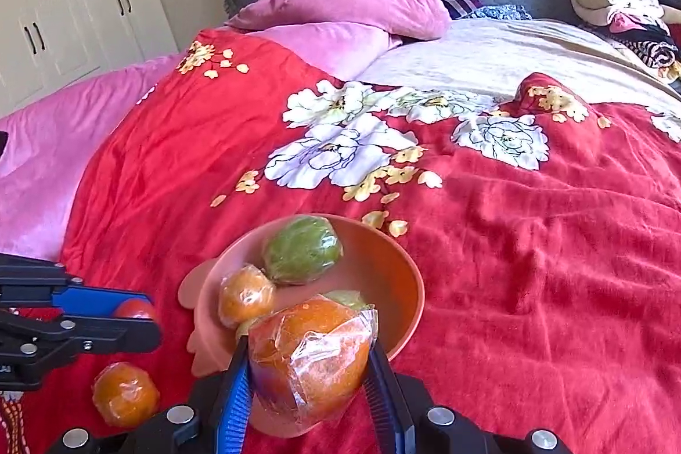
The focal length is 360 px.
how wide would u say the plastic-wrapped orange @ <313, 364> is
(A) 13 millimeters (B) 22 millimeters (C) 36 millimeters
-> (C) 36 millimeters
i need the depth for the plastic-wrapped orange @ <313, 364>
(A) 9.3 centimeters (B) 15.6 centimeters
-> (A) 9.3 centimeters
